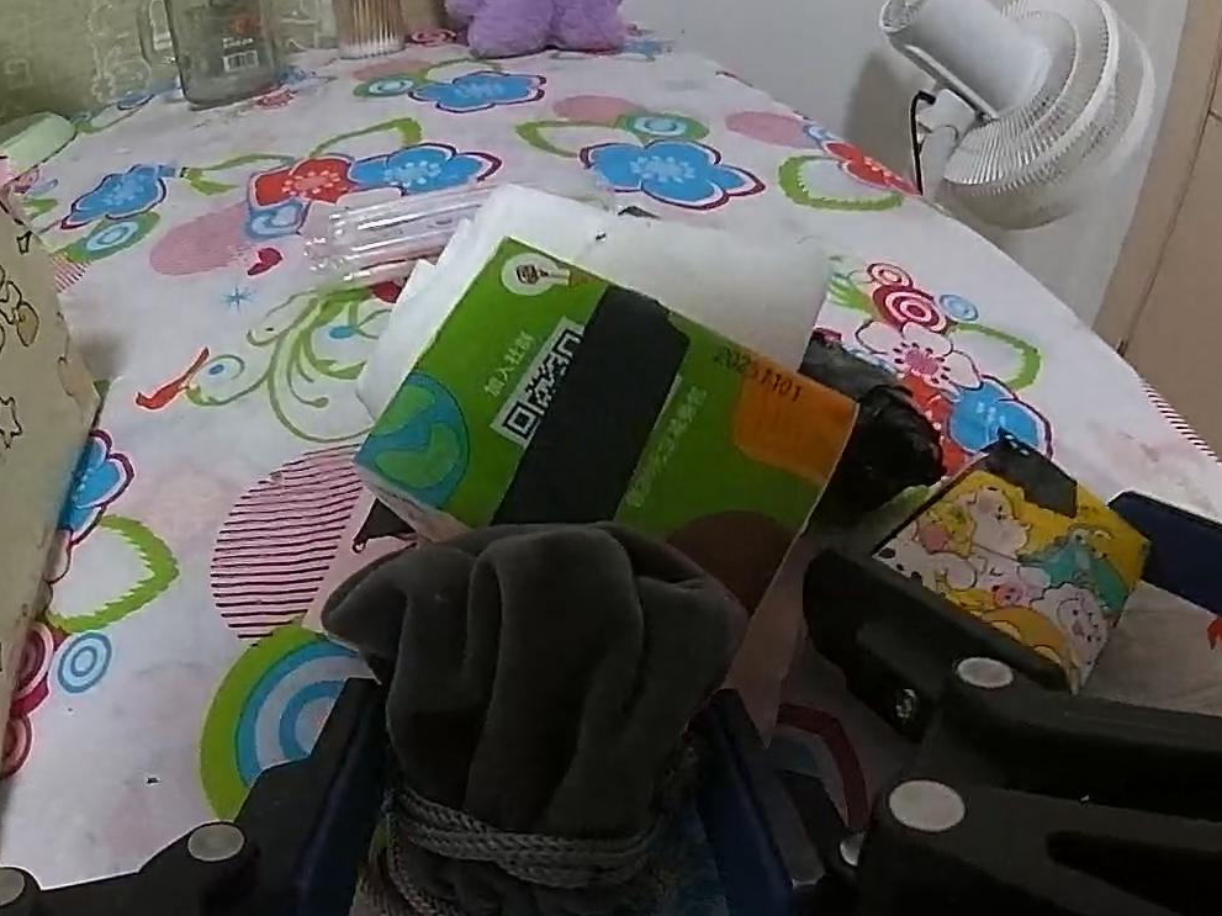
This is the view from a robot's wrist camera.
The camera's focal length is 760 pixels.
(1) Which statement about distance from the camera is false: the dark grey cloth pouch is nearer or the white fan is nearer?
A. the dark grey cloth pouch is nearer
B. the white fan is nearer
Solution: B
(2) In a depth map where nearer surfaces are rendered brighter, which of the white fan or the green tissue pack would appear brighter?
A. the green tissue pack
B. the white fan
Solution: A
(3) From the camera's view, which of left or right makes the statement 'the dark grey cloth pouch lies to the ___ of the white fan' true?
A. right
B. left
Solution: B
(4) If the wrist rolled 180 degrees so the camera is upside down, would the green tissue pack show up to the left or right of the white fan?
A. left
B. right
Solution: B
(5) Once the picture is rotated 180 degrees, which would have the smaller top-origin y pixel value, the green tissue pack or the dark grey cloth pouch?
A. the green tissue pack
B. the dark grey cloth pouch
Solution: B
